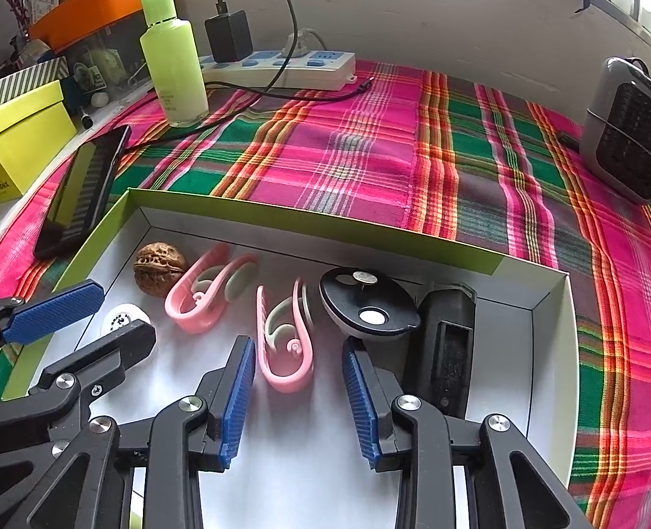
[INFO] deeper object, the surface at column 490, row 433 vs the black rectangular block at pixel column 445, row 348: the black rectangular block at pixel column 445, row 348
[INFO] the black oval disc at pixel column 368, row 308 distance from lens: 4.7 inches
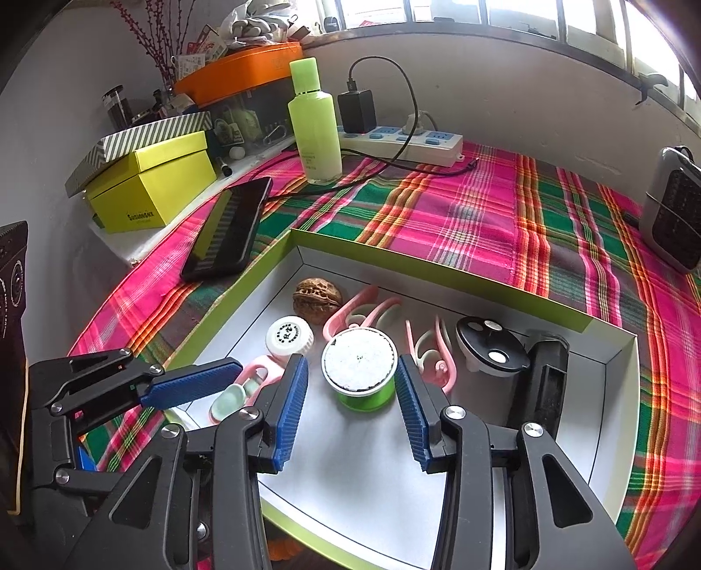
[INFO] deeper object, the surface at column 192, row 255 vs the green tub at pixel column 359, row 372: the surface at column 192, row 255
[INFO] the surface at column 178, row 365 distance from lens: 5.1 inches
